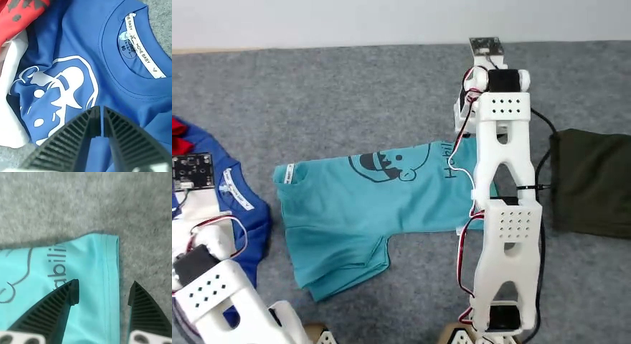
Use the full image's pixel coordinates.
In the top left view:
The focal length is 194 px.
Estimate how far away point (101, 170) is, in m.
0.195
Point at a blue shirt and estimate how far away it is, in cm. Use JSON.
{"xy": [103, 39], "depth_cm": 24.0}
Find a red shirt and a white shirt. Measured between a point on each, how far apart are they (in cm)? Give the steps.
Red shirt: at (12, 8), depth ≈ 22.7 cm
White shirt: at (0, 116), depth ≈ 22.1 cm
Gap in the image plane ≈ 12.5 cm
Depth gap = 22.7 − 22.1 = 0.6 cm
Distance = √(gap in the image plane² + depth gap²) = √(12.5² + 0.6²) = 12.5 cm
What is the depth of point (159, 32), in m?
0.223
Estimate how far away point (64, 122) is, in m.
0.206
